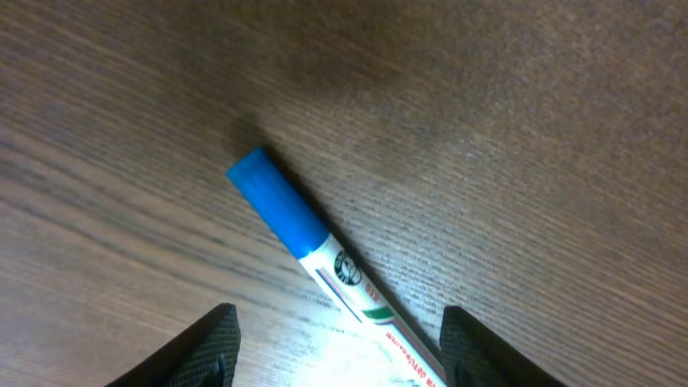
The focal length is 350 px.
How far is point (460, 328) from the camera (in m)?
0.080
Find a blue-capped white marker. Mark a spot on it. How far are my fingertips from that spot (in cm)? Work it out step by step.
Where the fingertips would meet: at (340, 320), depth: about 9.5 cm
Blue-capped white marker: at (275, 200), depth: about 11.3 cm
Forward = object depth - fingertip depth = 11.3 - 9.5 = 1.8 cm
Right of the fingertips: about -2.1 cm
Down from the fingertips: about -3.2 cm
Straight-line distance = sqrt(forward^2 + right^2 + down^2) = sqrt(1.8^2 + (-2.1)^2 + (-3.2)^2) = 4.2 cm
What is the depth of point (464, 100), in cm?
11.9
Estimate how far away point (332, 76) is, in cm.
11.5
